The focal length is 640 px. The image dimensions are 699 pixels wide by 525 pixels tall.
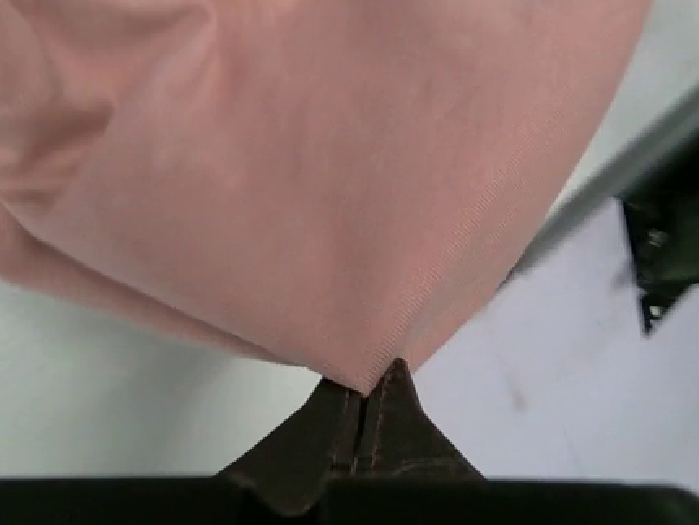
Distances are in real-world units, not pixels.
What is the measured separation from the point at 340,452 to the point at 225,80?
0.608 feet

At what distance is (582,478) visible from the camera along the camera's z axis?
449 millimetres

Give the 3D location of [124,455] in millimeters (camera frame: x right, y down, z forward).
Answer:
(-95, 82, 271)

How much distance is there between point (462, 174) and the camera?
185 mm

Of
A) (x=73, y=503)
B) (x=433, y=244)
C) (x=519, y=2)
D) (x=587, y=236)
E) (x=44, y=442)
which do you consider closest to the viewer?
(x=73, y=503)

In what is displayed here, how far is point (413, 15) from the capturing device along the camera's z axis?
23.8cm

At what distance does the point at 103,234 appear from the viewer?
216 mm

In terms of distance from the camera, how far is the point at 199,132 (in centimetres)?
23.4

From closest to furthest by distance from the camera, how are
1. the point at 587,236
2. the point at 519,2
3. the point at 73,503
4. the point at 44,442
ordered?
1. the point at 73,503
2. the point at 519,2
3. the point at 44,442
4. the point at 587,236

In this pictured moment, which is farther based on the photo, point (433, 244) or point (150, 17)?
point (150, 17)

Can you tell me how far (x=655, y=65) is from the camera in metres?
0.398

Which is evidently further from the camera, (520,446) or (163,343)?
(520,446)

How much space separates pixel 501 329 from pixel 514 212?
0.195 metres

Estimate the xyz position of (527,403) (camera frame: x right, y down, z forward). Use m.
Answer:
(0.114, 0.090, 0.397)

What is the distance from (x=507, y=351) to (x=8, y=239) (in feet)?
0.876

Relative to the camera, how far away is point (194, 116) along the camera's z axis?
234 millimetres

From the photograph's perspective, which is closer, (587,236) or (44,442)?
(44,442)

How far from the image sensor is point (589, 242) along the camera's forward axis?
0.394 meters

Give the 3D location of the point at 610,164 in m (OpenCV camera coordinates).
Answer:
(0.166, -0.062, 0.397)

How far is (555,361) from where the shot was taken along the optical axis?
40.2 cm

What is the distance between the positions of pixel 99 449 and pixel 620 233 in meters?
0.331

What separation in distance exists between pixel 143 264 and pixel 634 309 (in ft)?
1.155

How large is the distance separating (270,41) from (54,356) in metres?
0.146
